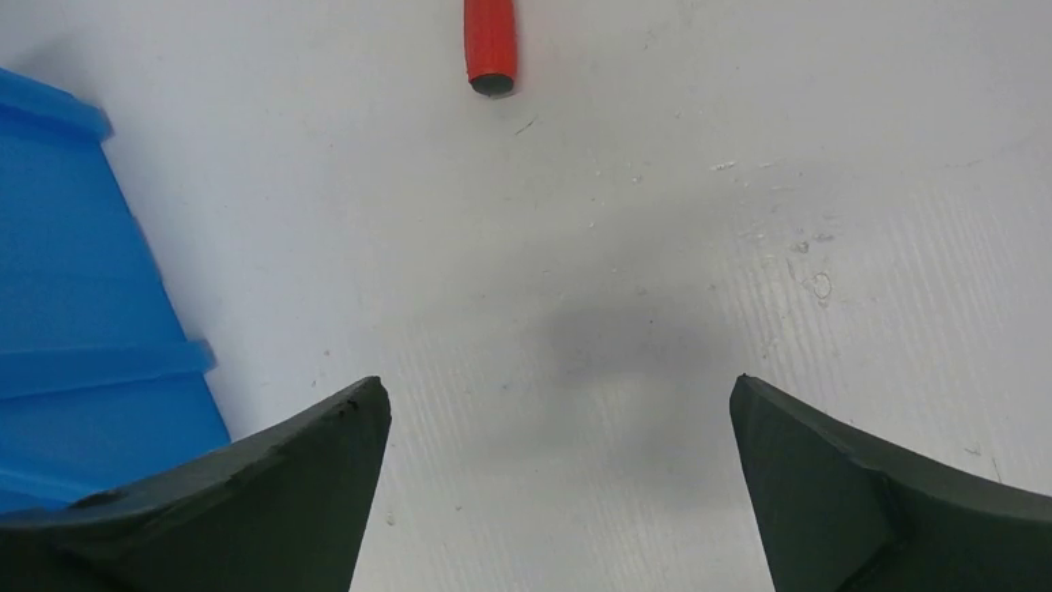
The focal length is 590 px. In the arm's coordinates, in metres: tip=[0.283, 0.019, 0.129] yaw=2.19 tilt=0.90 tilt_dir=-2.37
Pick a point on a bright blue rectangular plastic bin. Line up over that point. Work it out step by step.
Bright blue rectangular plastic bin: pixel (71, 330)
Where the gripper would land: (613, 362)
Offset right in the image ≈ -0.217 m
Offset up in the image ≈ 0.015 m
Image right, in the arm's axes = (cos(yaw), sin(yaw)) = (cos(2.19), sin(2.19)) = (-0.580, 0.814)
Image up, in the arm's axes = (-sin(yaw), cos(yaw)) = (-0.814, -0.580)
Move = offset right * image right + offset up * image up = -0.217 * (-0.580, 0.814) + 0.015 * (-0.814, -0.580) = (0.114, -0.185) m
Goal = tip + move = (0.283, 0.019) + (0.114, -0.185) = (0.397, -0.166) m
Length of the move = sqrt(0.114^2 + (-0.185)^2) = 0.217 m
Lined up before moving (within 0.02 m)? 0.217 >= 0.02, so no
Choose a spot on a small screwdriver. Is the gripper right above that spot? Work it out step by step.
Small screwdriver: pixel (490, 44)
Where the gripper would land: (613, 362)
Offset right in the image ≈ -0.050 m
Offset up in the image ≈ 0.136 m
Image right, in the arm's axes = (cos(yaw), sin(yaw)) = (cos(2.19), sin(2.19)) = (-0.580, 0.814)
Image up, in the arm's axes = (-sin(yaw), cos(yaw)) = (-0.814, -0.580)
Move = offset right * image right + offset up * image up = -0.050 * (-0.580, 0.814) + 0.136 * (-0.814, -0.580) = (-0.082, -0.120) m
Goal = tip + move = (0.283, 0.019) + (-0.082, -0.120) = (0.201, -0.101) m
Length of the move = sqrt((-0.082)^2 + (-0.120)^2) = 0.145 m
Lined up (within 0.02 m)? 0.145 >= 0.02, so no
